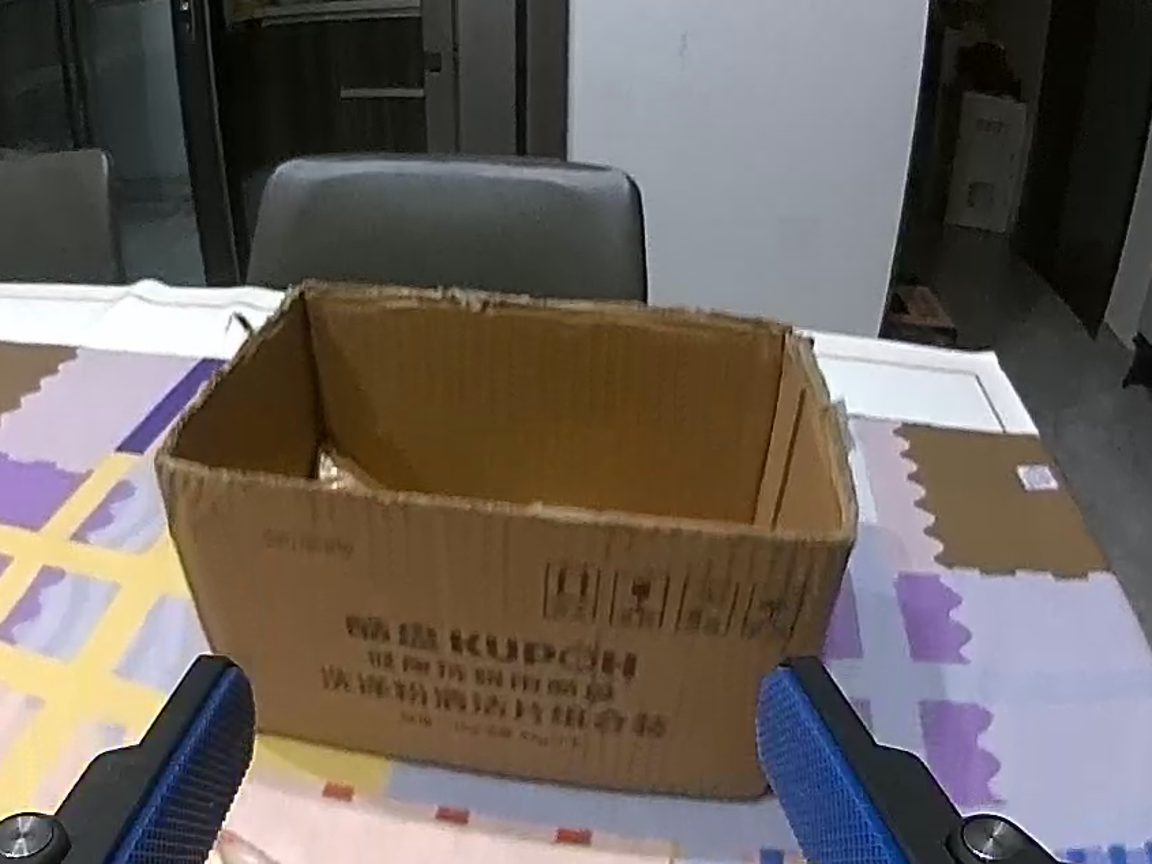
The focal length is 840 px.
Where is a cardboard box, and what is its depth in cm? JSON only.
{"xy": [516, 573], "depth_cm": 26.0}
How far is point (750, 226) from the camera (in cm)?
139.0
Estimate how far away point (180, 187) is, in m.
1.707
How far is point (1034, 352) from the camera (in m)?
2.211
